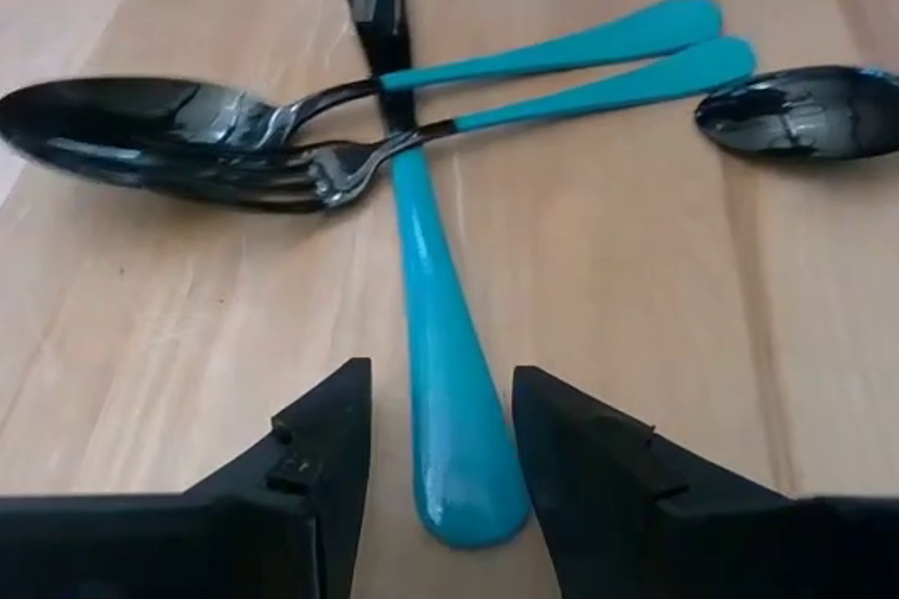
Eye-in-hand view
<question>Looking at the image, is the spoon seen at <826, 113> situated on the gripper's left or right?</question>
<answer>I'm going with right.</answer>
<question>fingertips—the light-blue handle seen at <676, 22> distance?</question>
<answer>14.1 centimeters in a straight line.</answer>
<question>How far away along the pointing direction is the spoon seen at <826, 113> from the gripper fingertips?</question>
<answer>4.9 centimeters along the approach axis.</answer>
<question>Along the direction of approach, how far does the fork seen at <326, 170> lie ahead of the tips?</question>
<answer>About 4.4 centimeters.</answer>
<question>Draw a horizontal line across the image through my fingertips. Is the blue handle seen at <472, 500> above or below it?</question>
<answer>In the image, the blue handle seen at <472, 500> is below the fingertips.</answer>
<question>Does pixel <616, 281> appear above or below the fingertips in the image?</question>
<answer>In the image, pixel <616, 281> is above the fingertips.</answer>
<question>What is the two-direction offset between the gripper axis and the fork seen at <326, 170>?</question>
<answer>Move 2.9 centimeters left and 4.0 centimeters up.</answer>
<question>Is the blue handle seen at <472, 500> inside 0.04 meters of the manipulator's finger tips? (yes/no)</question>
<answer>Yes.</answer>
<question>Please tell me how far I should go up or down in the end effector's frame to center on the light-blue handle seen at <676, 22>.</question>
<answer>You'd move 8.0 centimeters up.</answer>
